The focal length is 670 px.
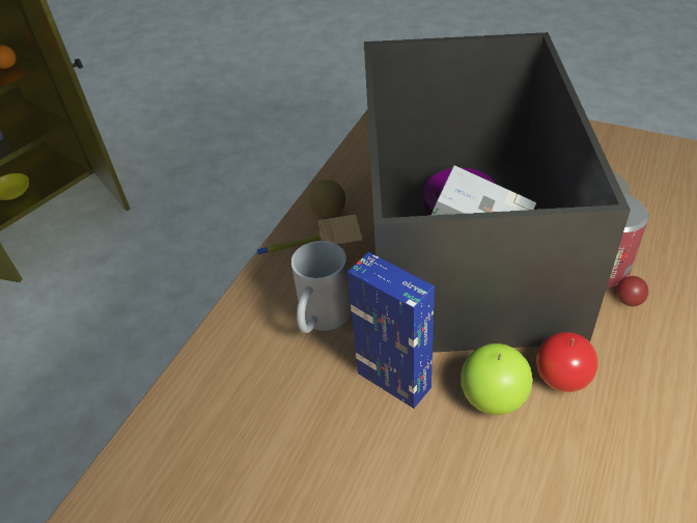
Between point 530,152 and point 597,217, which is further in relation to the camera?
point 530,152

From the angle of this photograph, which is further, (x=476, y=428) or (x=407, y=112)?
(x=407, y=112)

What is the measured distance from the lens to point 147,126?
2.515m

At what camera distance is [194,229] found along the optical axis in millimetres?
2094

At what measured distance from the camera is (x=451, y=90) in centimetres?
98.3

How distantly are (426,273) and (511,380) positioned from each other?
14.7 centimetres

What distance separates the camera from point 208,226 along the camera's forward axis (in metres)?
2.100

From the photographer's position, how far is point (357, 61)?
2.755 meters

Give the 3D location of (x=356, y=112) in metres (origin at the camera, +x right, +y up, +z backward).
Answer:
(0.030, 0.554, -2.493)

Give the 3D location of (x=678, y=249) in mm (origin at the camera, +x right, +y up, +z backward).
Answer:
(466, 17, -916)

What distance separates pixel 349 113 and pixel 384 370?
185.7cm

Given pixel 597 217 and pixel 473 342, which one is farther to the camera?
pixel 473 342

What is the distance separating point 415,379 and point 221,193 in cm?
159.6

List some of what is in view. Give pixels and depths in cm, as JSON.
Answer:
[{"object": "cube", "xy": [343, 237], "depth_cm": 90.4}, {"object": "box", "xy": [392, 328], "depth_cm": 69.2}, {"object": "ball", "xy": [632, 291], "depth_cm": 82.6}, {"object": "mug", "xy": [324, 291], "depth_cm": 80.9}]

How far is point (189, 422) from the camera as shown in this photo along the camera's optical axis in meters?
0.782

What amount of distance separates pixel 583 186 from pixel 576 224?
12.7 centimetres

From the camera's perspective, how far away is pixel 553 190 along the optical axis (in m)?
0.914

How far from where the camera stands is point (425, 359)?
2.398 feet
